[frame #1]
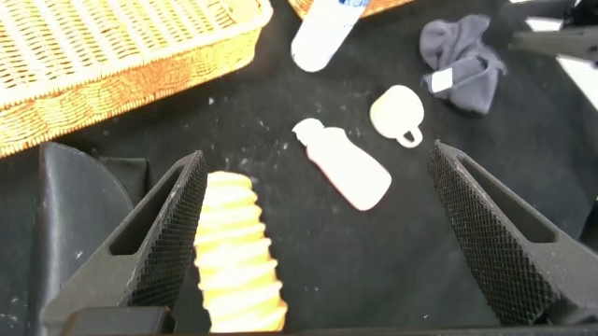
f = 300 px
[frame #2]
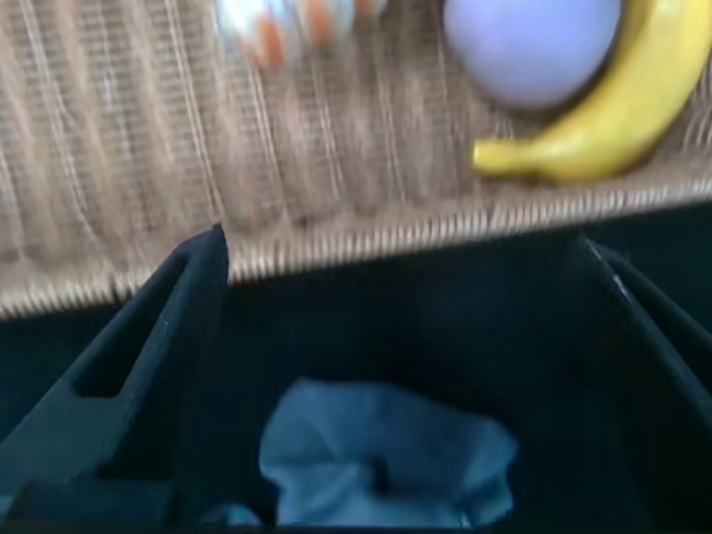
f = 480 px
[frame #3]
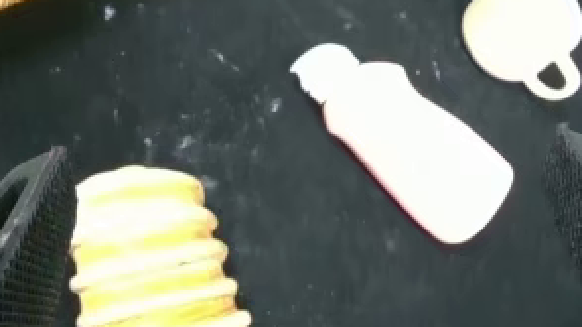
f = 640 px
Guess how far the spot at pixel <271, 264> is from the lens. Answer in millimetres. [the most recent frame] 286 mm.
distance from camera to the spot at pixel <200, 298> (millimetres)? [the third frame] 232 mm.
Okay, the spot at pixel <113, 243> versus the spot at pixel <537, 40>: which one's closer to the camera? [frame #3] The spot at pixel <113, 243>.
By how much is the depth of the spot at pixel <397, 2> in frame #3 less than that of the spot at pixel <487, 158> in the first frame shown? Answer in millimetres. 79 mm.
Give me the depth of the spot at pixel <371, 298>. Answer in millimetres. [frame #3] 299 mm.
